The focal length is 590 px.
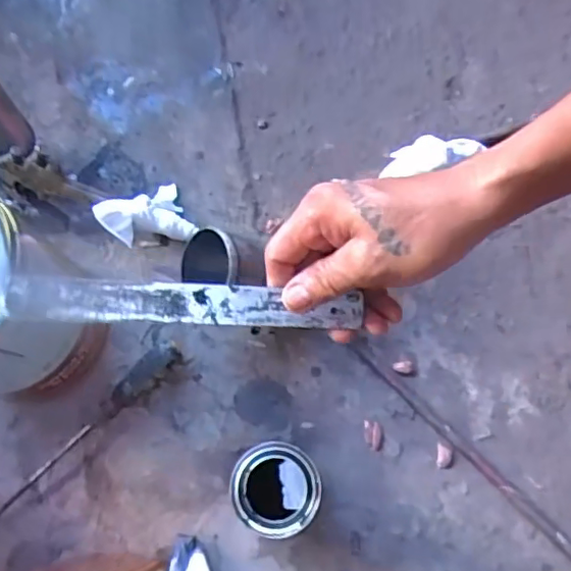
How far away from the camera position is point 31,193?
663 mm

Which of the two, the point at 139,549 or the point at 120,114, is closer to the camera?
the point at 139,549

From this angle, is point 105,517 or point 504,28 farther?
point 504,28

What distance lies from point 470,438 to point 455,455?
0.024 m

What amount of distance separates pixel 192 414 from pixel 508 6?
0.634 m

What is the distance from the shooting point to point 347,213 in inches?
12.76

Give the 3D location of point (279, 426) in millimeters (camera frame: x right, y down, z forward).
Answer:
(-6, 145, 611)

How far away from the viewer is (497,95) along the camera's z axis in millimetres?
727

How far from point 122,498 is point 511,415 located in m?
0.412

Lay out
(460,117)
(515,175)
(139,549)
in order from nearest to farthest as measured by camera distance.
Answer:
(515,175) < (139,549) < (460,117)

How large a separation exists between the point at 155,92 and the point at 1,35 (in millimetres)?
245

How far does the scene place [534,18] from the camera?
749 mm

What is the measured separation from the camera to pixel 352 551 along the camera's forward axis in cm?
57.5

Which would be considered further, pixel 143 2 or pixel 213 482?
pixel 143 2

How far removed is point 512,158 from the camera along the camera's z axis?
311mm

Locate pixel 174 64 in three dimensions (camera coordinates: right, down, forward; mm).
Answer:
(-140, -280, 754)

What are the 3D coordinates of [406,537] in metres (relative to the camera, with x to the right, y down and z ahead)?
(0.118, 0.247, 0.581)

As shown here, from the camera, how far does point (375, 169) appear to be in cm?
70.5

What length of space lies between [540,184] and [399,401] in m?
0.355

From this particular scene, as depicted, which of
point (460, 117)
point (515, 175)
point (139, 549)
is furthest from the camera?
point (460, 117)

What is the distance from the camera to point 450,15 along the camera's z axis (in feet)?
2.432

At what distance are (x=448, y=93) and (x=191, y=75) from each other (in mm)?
321

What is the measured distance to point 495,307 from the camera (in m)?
0.651
